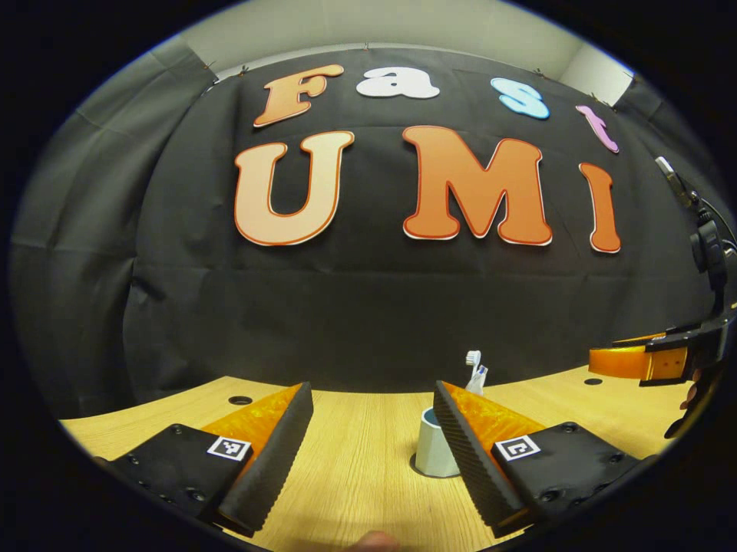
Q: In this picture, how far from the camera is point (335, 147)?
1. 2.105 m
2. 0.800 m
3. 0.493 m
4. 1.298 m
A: 3
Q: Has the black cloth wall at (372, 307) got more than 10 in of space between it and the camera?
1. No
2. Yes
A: 2
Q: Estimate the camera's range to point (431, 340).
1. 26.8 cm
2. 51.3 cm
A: 2
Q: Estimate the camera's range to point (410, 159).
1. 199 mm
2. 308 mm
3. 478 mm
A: 3
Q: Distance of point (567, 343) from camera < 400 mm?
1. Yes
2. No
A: 2
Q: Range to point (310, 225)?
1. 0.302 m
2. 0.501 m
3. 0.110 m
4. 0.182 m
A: 2
